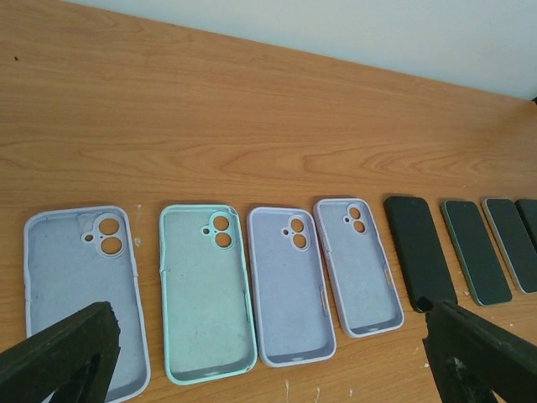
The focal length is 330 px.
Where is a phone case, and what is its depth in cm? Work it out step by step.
Pixel: (210, 336)
Edges: (203, 205), (211, 379)
Span in pixels = sqrt((211 - 203)^2 + (379 - 205)^2) = 174 px
Actual span ≈ 15.4 cm
Distance = focal length * actual span / span in pixels = 330 * 15.4 / 174 = 29.2 cm
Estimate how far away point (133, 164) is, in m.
0.319
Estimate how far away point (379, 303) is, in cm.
35.7
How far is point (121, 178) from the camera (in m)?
0.308
